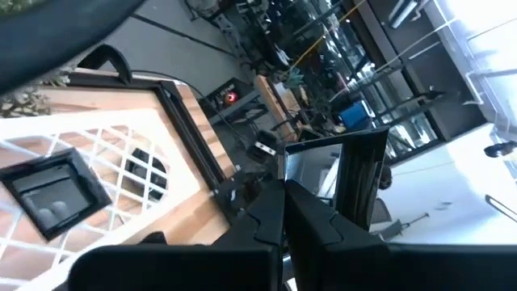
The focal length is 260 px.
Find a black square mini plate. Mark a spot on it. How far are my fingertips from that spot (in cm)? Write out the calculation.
Where the fingertips would meet: pixel (284, 194), depth: about 11.0 cm
Black square mini plate: pixel (54, 187), depth: about 21.8 cm
Forward = object depth - fingertip depth = 21.8 - 11.0 = 10.8 cm
Right of the fingertips: about -18.3 cm
Down from the fingertips: about 1.4 cm
Straight-line distance = sqrt(forward^2 + right^2 + down^2) = sqrt(10.8^2 + (-18.3)^2 + 1.4^2) = 21.3 cm
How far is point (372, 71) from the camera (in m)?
3.785
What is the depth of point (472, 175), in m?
3.417
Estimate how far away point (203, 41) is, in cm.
365.0
